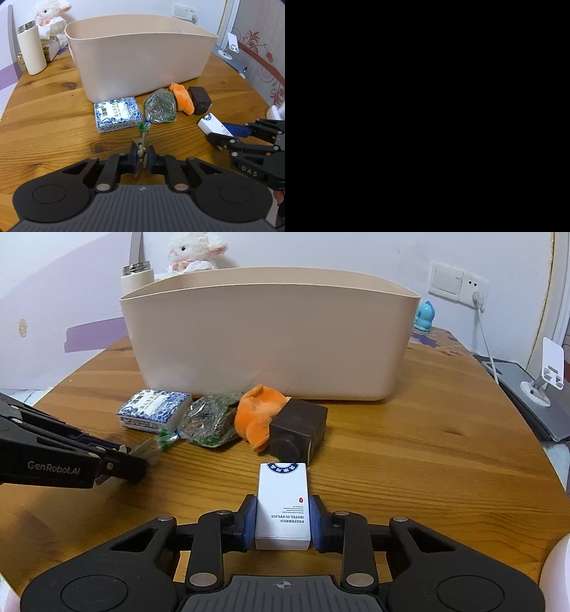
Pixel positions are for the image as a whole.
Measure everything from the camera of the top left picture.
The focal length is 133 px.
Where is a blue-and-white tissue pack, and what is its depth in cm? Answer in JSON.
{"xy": [117, 114], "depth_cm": 17.9}
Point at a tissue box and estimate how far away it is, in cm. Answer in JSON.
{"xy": [51, 46], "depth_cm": 30.6}
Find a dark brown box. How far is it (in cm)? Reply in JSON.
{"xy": [199, 101], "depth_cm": 20.1}
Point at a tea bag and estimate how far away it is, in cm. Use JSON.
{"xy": [160, 106], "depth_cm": 19.5}
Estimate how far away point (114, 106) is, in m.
0.187
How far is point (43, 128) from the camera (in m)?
0.176
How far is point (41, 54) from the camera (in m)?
0.257
